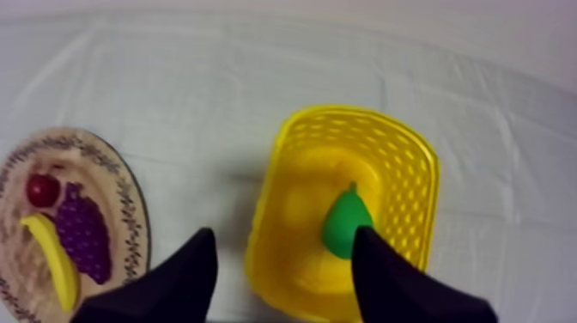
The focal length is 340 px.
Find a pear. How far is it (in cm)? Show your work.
Position in the image: (345, 221)
Endpoints: (329, 250), (362, 201)
Size in the image = sqrt((362 - 329)^2 + (250 - 201)^2) = 59 px
Physical size: about 7.0 cm
Distance from the camera = focal length * physical size / size in the image = 340 * 7.0 / 59 = 40.3 cm
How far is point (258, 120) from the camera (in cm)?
42.9
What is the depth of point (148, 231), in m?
0.378
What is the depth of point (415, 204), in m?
0.360
